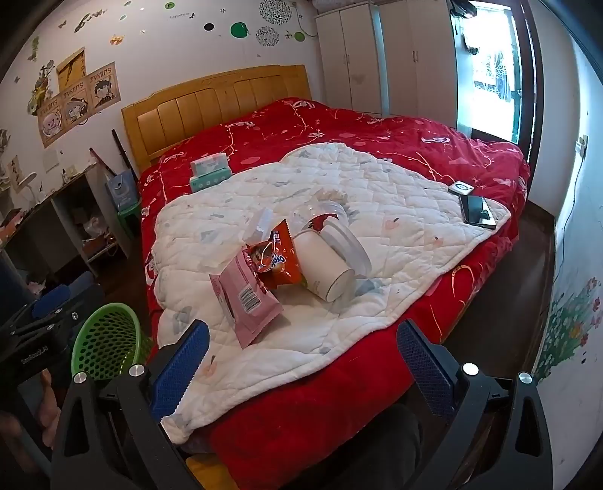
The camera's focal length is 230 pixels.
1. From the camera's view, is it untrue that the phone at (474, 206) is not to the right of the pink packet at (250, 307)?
yes
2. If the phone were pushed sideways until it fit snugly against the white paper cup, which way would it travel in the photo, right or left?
left
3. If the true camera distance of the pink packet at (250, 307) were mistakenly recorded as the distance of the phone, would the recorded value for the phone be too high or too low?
too low
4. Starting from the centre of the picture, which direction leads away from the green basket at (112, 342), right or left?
right
